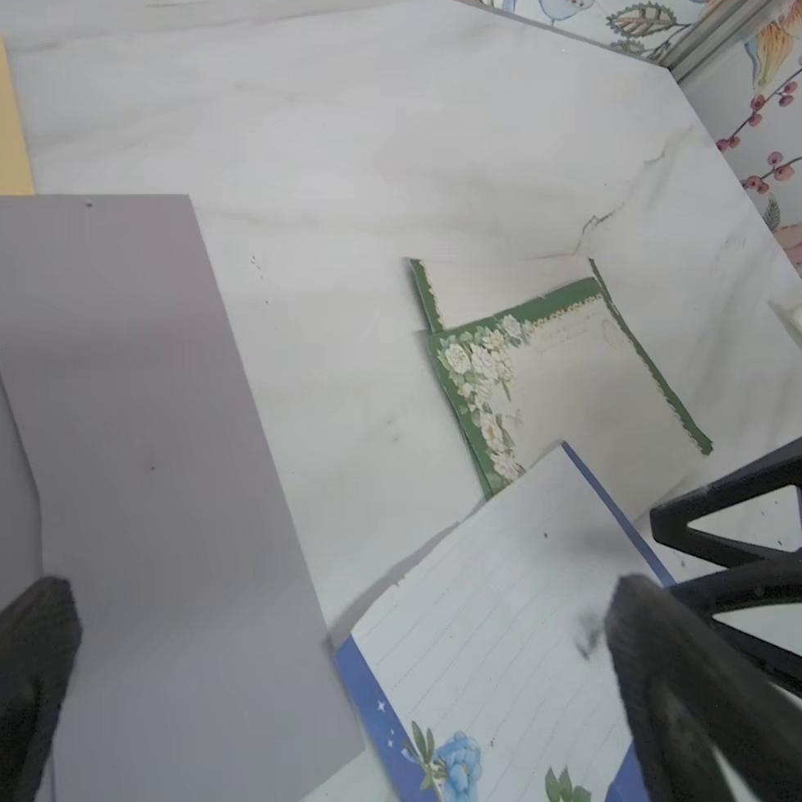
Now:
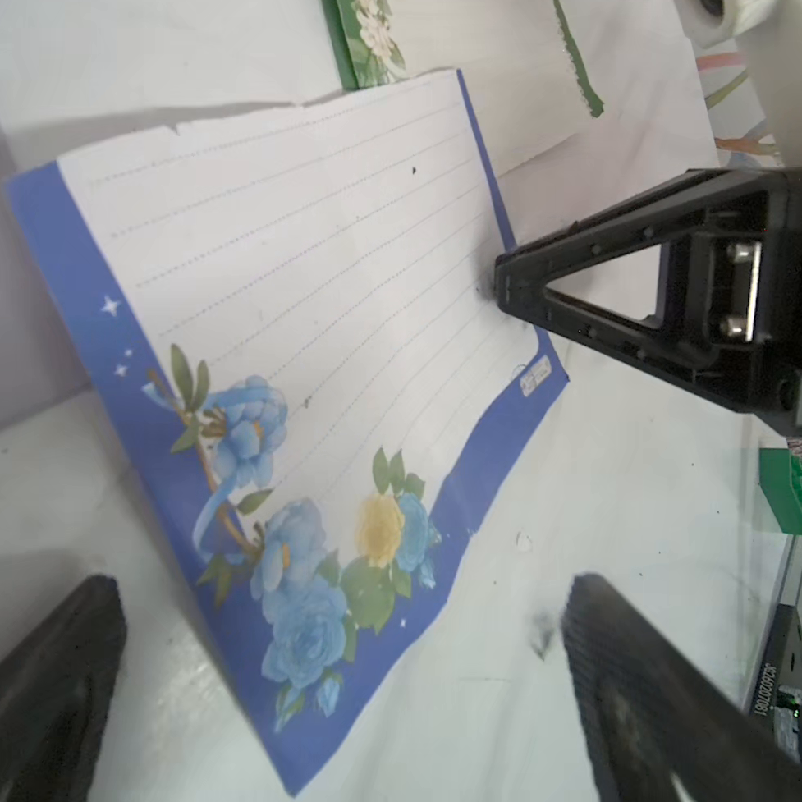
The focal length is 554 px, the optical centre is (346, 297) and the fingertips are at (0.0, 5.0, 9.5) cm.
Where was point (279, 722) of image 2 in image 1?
out of view
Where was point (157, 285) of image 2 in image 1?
[400, 685]
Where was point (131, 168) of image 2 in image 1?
[382, 617]
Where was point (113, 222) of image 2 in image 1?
[377, 655]
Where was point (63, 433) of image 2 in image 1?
[356, 777]
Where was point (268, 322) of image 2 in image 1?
[461, 691]
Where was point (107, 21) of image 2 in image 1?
[362, 527]
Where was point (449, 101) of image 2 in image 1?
[563, 470]
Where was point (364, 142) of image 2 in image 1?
[506, 528]
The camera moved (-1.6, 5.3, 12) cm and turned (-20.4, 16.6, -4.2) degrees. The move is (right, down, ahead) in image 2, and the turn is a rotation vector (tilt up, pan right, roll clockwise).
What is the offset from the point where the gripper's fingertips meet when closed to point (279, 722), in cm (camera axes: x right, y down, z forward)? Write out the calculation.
In image 1: out of view, so can't triangulate
Depth by eye ~ 11.5 cm
Right of the camera ~ -1.4 cm
Down from the camera ~ 8.3 cm
From the fingertips = (right, down, depth) - fingertips = (-1.4, 8.3, 11.5) - (0.0, 5.0, 9.5) = (-1.4, 3.3, 2.0) cm
If I closed now, would that point be between the fingertips? no
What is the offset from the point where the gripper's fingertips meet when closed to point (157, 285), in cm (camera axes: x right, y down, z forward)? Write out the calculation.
In image 1: (400, 685)
Lens distortion: small, but non-square pixels can throw off triangulation
Depth by eye ~ 10.6 cm
Right of the camera = (x - centre x) * depth / focal length = (157 - 346) * 10.6 / 554 = -3.6 cm
Down from the camera = (y - centre y) * depth / focal length = (285 - 297) * 10.6 / 554 = -0.2 cm
From the fingertips = (right, down, depth) - fingertips = (-3.6, -0.2, 10.6) - (0.0, 5.0, 9.5) = (-3.6, -5.2, 1.1) cm
If I closed now, would that point be between the fingertips? no
